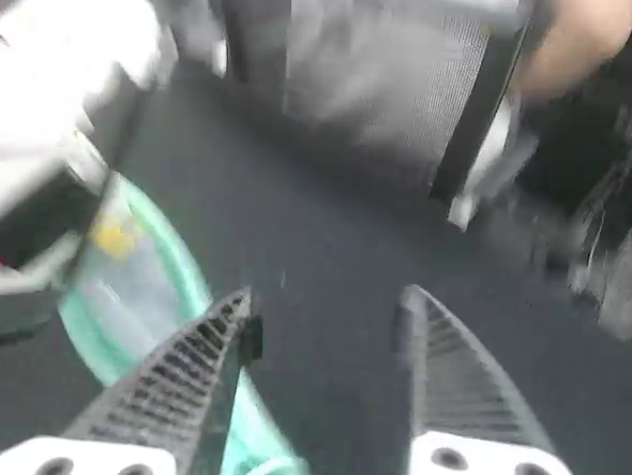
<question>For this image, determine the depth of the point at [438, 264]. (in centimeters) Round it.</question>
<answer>I'd say 45 cm.</answer>
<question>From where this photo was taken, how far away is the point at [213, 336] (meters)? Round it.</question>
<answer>About 0.11 m.</answer>
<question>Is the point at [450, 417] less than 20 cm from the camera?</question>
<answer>Yes</answer>
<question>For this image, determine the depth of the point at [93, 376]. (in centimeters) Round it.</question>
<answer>It's 34 cm away.</answer>
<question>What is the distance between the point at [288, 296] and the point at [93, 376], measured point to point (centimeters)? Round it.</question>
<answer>Around 15 cm, point to point.</answer>
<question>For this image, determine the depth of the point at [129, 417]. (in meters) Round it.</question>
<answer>Depth: 0.09 m.</answer>
